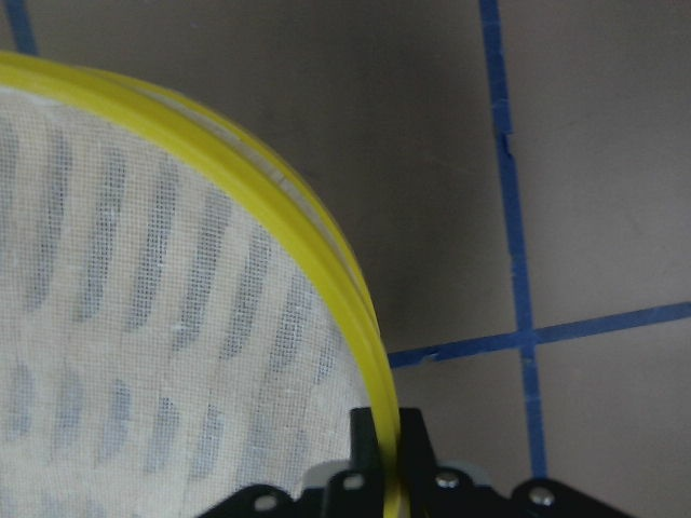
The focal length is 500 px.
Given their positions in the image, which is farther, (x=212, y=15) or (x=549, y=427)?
(x=549, y=427)

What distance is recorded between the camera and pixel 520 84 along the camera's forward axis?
269 millimetres

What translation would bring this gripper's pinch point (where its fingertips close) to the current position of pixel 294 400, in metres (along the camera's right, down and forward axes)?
(-0.031, -0.010, 0.011)

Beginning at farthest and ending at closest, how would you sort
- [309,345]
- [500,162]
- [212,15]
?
[500,162], [212,15], [309,345]

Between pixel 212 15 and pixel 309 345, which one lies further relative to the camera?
pixel 212 15

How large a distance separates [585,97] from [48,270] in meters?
0.268

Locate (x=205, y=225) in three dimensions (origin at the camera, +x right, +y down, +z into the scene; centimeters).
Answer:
(-4.6, -1.0, 15.5)

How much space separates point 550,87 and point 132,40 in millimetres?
220

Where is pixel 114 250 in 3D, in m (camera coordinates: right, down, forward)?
(-0.075, -0.001, 0.159)

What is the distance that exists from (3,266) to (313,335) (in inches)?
4.00

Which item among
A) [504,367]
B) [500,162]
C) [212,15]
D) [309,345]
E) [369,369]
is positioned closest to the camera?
[369,369]

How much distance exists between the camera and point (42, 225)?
156 mm

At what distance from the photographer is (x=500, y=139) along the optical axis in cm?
27.4

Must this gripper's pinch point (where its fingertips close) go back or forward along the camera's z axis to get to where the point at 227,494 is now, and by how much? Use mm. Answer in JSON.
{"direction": "forward", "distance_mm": 19}

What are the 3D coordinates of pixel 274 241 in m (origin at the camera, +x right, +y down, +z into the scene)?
(-0.024, -0.004, 0.154)

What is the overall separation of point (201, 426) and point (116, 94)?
0.114 meters

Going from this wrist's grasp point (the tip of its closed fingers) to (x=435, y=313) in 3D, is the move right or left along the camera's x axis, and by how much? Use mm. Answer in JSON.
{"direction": "right", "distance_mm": 37}

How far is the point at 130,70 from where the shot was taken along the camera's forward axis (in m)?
0.254

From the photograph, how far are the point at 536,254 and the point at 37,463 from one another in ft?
0.837

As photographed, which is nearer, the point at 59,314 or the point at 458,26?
the point at 59,314

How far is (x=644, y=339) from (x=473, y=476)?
0.777 ft

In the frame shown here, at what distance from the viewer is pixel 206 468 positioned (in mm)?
178

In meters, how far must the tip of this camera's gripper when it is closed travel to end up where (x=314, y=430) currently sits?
0.027

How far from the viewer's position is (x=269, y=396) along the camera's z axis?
0.561 ft

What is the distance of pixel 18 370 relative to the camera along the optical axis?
6.66 inches

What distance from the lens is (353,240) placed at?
27.7cm

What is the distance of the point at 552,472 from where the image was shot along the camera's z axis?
0.313 metres
